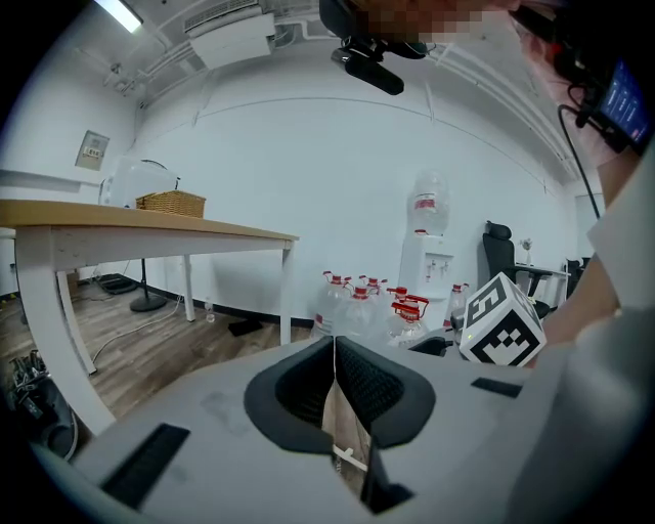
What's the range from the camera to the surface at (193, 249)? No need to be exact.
Roughly 26 cm.
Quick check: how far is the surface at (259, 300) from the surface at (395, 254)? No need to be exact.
Roughly 119 cm.
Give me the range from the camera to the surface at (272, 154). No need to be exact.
Roughly 110 cm.
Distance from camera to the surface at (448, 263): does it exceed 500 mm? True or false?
True.
